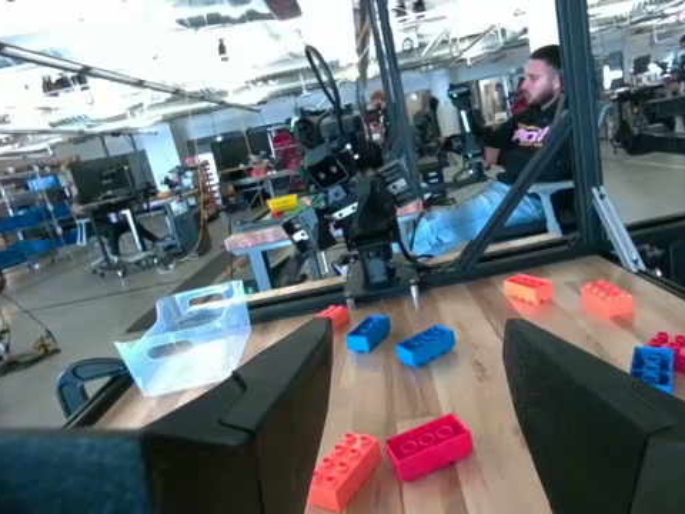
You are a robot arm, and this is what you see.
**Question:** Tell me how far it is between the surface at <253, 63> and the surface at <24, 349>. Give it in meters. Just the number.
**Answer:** 3.21

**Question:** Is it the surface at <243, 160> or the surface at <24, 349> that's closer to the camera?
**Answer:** surface at <24, 349>

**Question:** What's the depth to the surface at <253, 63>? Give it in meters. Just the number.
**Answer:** 4.68

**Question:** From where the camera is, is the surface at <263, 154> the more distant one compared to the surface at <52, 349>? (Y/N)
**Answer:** Y.

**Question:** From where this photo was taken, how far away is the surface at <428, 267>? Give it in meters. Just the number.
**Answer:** 0.78

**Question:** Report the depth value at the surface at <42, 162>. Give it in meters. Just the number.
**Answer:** 4.86

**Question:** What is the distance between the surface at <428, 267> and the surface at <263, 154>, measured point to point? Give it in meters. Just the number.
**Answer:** 4.44

